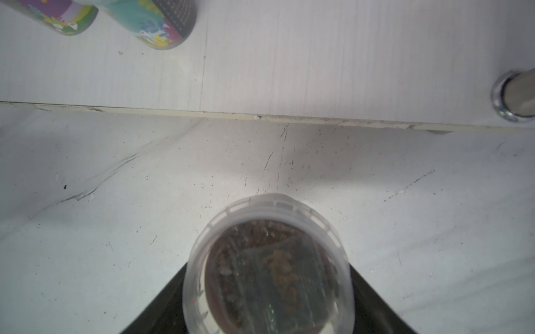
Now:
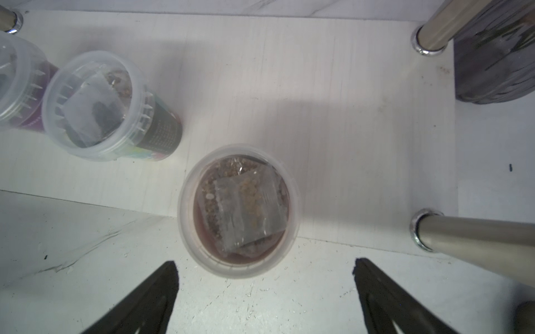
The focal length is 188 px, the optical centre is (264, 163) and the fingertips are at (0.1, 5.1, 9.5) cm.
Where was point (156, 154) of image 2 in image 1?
[169, 29]
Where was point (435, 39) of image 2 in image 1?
out of view
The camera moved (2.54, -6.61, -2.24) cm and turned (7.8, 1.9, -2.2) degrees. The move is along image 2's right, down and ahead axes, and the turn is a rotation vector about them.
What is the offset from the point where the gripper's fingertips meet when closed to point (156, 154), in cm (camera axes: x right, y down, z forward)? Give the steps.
Match in image 1: (169, 29)
Lens distortion: small
Corrected for the turn = (169, 29) rotated by (-7.8, -1.9, 2.2) degrees = (174, 59)
Shift in y = 59 - 154 = -95 px
Pixels from centre = 59 - 163 = -104 px
Depth = (focal length × move down - pixels from centre × move ahead) / shift = (188 × (-6.61) - (-104) × (-2.24)) / (-95) = (-1242.68 - 232.96) / (-95) = -1475.64 / (-95) = 15.5 cm
Right of the camera = (x - centre x) × depth / focal length = (156 - 264) × 15.5 / 188 = -8.9 cm
Down from the camera = (y - centre y) × depth / focal length = (154 - 163) × 15.5 / 188 = -0.7 cm
From the fingertips = (right, down, depth) - fingertips = (-8.9, -0.7, 15.5) - (0.1, 5.1, 9.5) = (-9.0, -5.8, 6.0) cm
Between the fingers? no
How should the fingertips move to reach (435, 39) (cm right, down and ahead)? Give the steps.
Match in image 1: out of view, so can't triangulate
Estimated depth ≈ 15.9 cm
Right of the camera ≈ 14.6 cm
Down from the camera ≈ -9.8 cm
From the fingertips = (right, down, depth) - fingertips = (14.6, -9.8, 15.9) - (0.1, 5.1, 9.5) = (14.5, -14.9, 6.4) cm
Between the fingers? no
